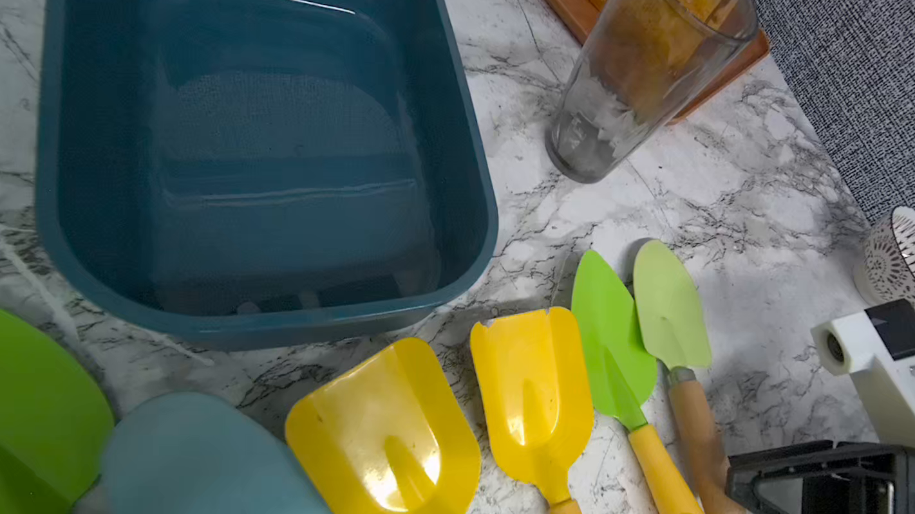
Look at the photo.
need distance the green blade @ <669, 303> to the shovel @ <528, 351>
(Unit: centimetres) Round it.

13 centimetres

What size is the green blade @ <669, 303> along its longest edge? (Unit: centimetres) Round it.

9 centimetres

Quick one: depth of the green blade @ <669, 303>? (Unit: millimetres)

314 millimetres

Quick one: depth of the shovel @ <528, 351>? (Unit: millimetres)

241 millimetres

